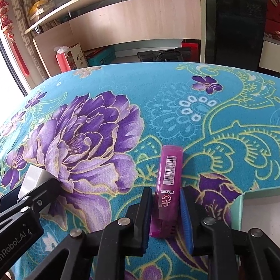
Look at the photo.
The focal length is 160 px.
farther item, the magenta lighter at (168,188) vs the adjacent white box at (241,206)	magenta lighter
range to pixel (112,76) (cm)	27.2
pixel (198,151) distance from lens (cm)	14.0
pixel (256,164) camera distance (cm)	11.7
